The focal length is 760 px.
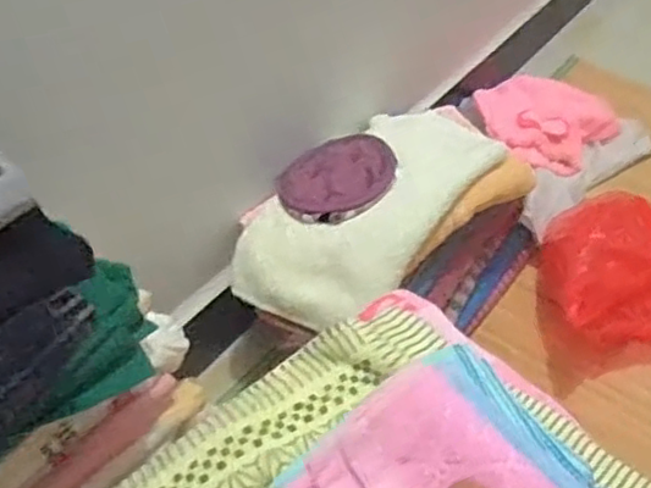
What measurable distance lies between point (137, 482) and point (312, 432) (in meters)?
0.114

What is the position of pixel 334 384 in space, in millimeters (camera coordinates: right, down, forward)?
(10, 104, 568)

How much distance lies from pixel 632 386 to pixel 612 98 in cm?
62.8

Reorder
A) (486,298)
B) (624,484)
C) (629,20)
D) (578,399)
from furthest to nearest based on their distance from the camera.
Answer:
(629,20)
(486,298)
(578,399)
(624,484)

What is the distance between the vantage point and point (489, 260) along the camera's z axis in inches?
36.34

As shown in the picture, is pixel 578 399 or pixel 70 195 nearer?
pixel 578 399

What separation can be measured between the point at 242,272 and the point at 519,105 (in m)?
0.530

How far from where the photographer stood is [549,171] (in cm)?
107.2

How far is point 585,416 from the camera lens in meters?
0.820

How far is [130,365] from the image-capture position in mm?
624

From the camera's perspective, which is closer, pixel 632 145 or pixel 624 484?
pixel 624 484

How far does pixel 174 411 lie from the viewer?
0.714 meters

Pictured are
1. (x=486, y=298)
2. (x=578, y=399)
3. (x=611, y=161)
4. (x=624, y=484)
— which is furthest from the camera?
(x=611, y=161)

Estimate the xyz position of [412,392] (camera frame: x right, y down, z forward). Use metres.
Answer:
(0.052, 0.087, 0.441)

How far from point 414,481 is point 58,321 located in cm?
28.5

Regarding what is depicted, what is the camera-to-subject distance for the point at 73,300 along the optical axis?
580mm

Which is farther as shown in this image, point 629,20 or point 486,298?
point 629,20

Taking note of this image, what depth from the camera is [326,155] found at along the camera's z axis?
3.052 feet

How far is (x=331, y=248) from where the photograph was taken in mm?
837

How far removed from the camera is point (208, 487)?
51.9 centimetres

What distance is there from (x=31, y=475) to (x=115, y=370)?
97 mm

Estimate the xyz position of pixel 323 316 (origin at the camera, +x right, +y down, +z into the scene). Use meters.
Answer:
(0.002, 0.077, 0.817)

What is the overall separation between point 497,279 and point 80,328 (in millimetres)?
523
